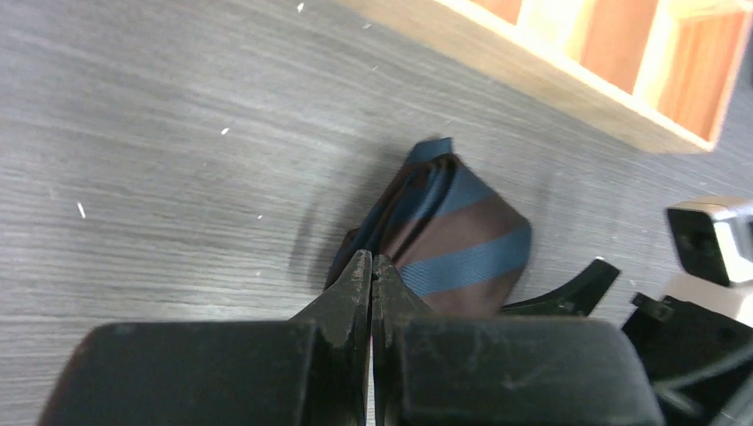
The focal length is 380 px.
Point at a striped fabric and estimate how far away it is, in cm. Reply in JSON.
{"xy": [440, 224], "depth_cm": 17.9}
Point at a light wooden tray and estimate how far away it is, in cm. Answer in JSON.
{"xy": [629, 62], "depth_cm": 24.8}
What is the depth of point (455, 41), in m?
0.210
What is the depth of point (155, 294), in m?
0.181
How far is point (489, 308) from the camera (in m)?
0.193
